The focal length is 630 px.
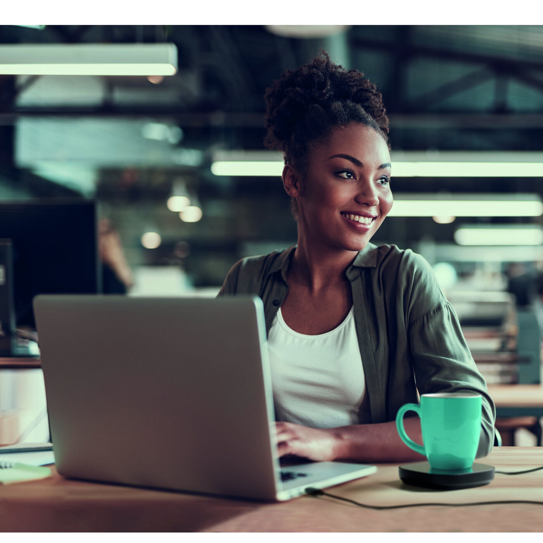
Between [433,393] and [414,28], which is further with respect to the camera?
[414,28]

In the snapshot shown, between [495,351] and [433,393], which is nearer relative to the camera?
[433,393]

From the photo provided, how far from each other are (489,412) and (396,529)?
0.39m

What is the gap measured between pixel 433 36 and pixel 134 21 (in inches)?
213

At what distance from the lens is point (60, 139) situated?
7.98 meters

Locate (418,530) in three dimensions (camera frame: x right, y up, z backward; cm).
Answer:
(17, -30, -73)

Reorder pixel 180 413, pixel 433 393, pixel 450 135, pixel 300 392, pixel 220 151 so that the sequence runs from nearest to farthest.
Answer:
pixel 180 413 → pixel 433 393 → pixel 300 392 → pixel 220 151 → pixel 450 135

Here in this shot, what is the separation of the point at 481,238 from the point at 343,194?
755cm

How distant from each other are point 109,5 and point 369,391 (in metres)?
1.37

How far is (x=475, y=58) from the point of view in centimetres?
679

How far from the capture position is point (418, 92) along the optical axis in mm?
7832

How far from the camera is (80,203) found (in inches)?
86.3

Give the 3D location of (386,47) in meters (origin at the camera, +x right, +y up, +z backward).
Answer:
(1.23, 2.40, -6.80)

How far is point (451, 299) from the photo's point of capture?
8023 mm

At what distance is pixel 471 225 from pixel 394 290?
26.4 ft

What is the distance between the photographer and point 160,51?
2.81m

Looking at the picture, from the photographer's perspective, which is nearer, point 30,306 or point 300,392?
point 300,392

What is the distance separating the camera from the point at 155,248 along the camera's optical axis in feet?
27.0

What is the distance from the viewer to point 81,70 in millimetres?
2918

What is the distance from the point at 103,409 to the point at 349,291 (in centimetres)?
66

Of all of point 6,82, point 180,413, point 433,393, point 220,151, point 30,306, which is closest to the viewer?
point 180,413

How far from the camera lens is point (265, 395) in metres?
0.74

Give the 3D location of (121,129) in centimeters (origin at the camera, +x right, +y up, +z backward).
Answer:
(-193, 183, -817)
